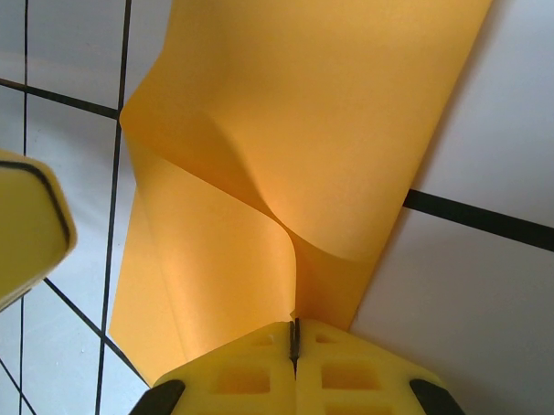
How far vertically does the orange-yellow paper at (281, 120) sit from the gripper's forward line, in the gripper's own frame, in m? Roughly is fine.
Approximately 0.05 meters up.
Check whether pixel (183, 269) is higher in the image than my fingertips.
Yes.
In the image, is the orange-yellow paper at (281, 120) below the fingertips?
No.
